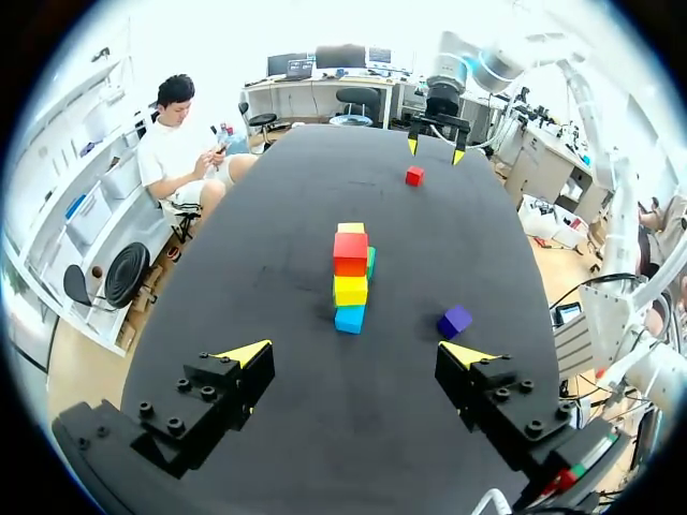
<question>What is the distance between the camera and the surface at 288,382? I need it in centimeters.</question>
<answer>23.3 cm.</answer>
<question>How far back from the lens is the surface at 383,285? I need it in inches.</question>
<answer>12.5 in.</answer>
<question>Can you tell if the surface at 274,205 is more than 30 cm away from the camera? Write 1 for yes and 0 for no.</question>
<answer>1</answer>
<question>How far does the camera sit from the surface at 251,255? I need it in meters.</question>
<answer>0.342 m.</answer>
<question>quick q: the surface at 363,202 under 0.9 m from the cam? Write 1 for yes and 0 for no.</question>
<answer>1</answer>
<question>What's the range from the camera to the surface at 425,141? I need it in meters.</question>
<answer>0.646 m.</answer>
